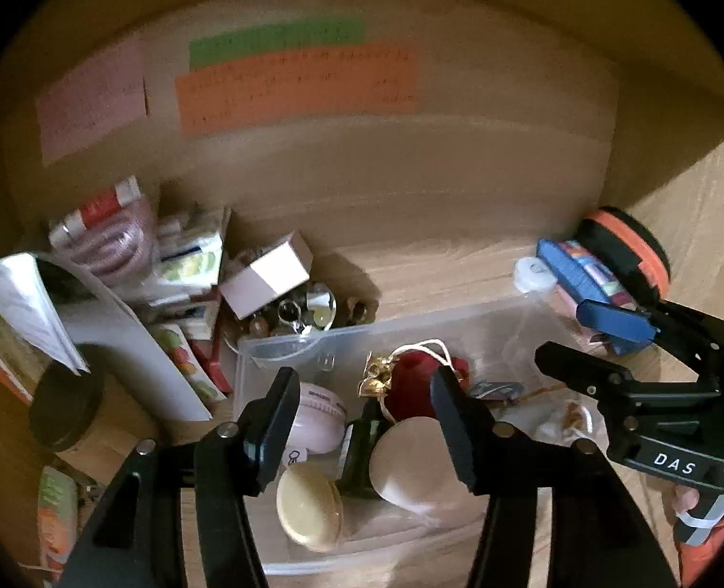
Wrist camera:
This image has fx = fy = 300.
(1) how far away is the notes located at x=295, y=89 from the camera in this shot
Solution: 197 millimeters.
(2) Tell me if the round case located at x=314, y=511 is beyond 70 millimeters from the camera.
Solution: Yes.
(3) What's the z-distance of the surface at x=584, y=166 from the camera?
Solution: 288 millimeters.
